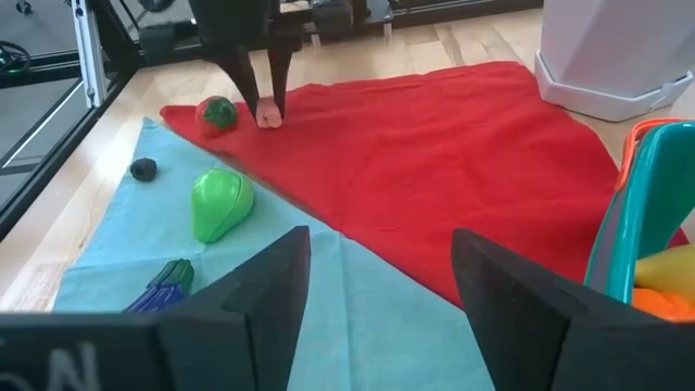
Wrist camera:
As far as I can tell, the dark berry at column 142, row 167 is 13.9 in from the camera.
From the camera's viewpoint, the farther of the spot at pixel column 121, row 34 and the spot at pixel column 152, row 191 is the spot at pixel column 121, row 34.
For the spot at pixel column 136, row 118 versus the spot at pixel column 609, row 100, closer to the camera is the spot at pixel column 609, row 100.
The distance from the camera to the spot at pixel column 264, row 133 is 15.1 in.
The direct distance between the dark berry at column 142, row 167 and the spot at pixel column 152, row 191 works out to 1.2 in.
The spot at pixel column 614, row 76 lies at roughly 11.9 in from the camera.
The estimated distance from the spot at pixel column 136, row 118 to the spot at pixel column 242, row 205 is 11.0 in.
Measured in 3D, the distance from the spot at pixel column 614, row 76 to the spot at pixel column 264, row 133 is 13.1 in.
